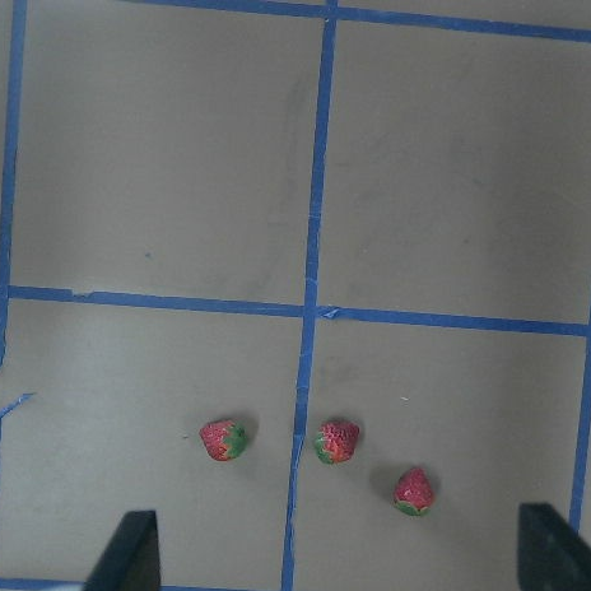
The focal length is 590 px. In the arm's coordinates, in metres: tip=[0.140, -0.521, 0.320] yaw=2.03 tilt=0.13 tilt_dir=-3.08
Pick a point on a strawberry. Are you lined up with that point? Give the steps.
Strawberry: pixel (224, 436)
Where the gripper would land: (290, 385)
Gap right in the image ≈ -0.051 m
Gap up in the image ≈ -0.034 m
Image right, in the arm's axes = (cos(yaw), sin(yaw)) = (cos(2.03), sin(2.03)) = (-0.443, 0.896)
Image up, in the arm's axes = (-sin(yaw), cos(yaw)) = (-0.896, -0.443)
Move = gap right · image right + gap up · image up = -0.051 · (-0.443, 0.896) + (-0.034) · (-0.896, -0.443) = (0.053, -0.031) m
Target = tip + move = (0.140, -0.521) + (0.053, -0.031) = (0.193, -0.552) m
Distance to move = √(0.053² + (-0.031)²) = 0.061 m
Lined up (within 0.02 m)? 0.061 ≥ 0.02, so no
